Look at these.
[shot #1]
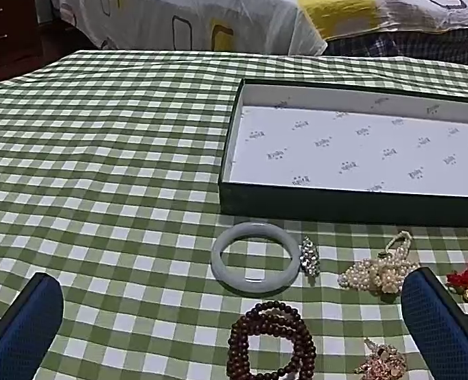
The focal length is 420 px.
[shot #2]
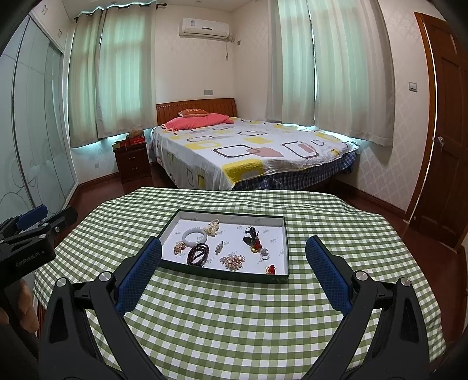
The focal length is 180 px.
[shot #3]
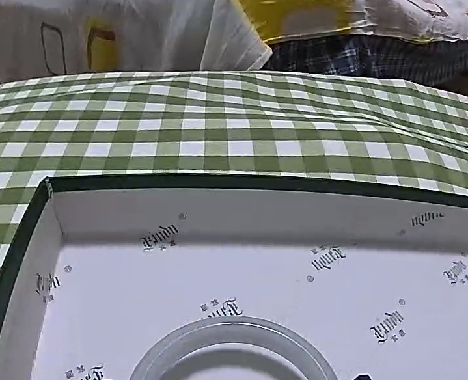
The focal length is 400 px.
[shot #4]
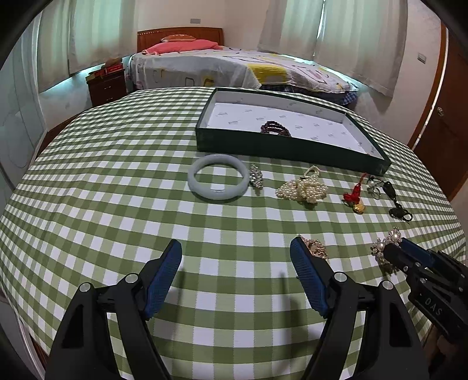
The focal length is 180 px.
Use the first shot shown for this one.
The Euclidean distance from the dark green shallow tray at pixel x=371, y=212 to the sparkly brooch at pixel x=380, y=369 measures 14.4cm.
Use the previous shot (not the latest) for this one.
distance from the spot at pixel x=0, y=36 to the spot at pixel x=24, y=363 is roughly 99.5cm
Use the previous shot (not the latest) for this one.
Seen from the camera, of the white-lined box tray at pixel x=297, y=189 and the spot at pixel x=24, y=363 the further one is the white-lined box tray at pixel x=297, y=189.
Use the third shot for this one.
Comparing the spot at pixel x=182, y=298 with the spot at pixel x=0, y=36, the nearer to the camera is the spot at pixel x=182, y=298.
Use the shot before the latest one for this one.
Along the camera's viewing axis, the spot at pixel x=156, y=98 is 29.4cm out.
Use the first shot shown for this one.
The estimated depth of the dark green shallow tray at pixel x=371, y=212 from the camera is 34.6cm.
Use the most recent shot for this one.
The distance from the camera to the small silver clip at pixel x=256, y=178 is 19.7cm.
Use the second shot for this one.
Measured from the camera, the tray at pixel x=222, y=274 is 34.6cm away.
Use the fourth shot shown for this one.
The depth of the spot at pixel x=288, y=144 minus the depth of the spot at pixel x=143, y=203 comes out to 5.0cm.
